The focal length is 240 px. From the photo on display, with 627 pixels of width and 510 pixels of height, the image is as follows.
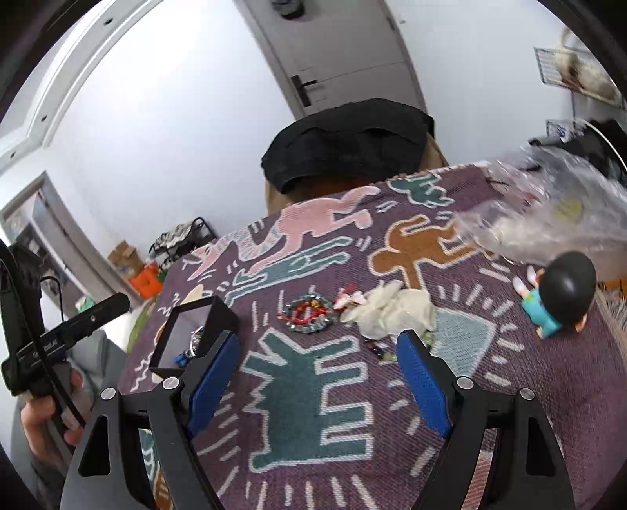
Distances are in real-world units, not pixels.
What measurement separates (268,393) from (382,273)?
0.201 metres

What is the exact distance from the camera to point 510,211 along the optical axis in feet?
0.771

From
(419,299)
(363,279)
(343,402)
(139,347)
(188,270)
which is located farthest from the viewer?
(188,270)

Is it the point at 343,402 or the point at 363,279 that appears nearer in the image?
the point at 343,402

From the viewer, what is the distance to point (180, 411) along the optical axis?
0.061 metres

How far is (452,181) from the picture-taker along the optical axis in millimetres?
372

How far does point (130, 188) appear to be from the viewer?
5.150 ft

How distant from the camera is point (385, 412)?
182 mm

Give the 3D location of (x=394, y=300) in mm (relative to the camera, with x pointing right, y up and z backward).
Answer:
(82, -33, -248)

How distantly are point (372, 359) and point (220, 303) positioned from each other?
0.208 metres

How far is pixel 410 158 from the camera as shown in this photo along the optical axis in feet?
1.680

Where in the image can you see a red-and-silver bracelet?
[307,314]

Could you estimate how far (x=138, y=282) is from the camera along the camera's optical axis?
2133 mm

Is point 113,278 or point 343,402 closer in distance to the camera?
point 343,402

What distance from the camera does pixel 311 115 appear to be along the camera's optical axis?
61.9cm

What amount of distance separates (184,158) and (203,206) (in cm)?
44.0

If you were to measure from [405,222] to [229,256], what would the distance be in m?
0.361

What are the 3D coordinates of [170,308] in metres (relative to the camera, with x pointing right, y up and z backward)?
(-0.320, -0.085, -0.452)
